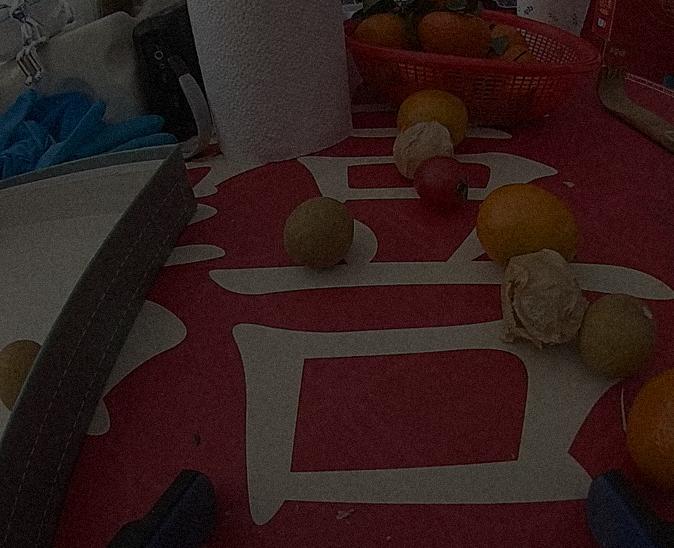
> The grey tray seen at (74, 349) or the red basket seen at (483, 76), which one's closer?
the grey tray
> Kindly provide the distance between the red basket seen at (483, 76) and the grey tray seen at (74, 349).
0.214 m
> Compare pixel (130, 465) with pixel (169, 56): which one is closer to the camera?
pixel (130, 465)
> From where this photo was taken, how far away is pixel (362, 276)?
0.163 m
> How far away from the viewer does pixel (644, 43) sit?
0.981 m
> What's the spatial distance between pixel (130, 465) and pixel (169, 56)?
0.224 m
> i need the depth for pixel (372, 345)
0.140 m
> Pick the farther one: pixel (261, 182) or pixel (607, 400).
pixel (261, 182)
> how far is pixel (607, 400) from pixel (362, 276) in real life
0.097 m
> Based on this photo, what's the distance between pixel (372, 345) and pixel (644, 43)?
1.453 m
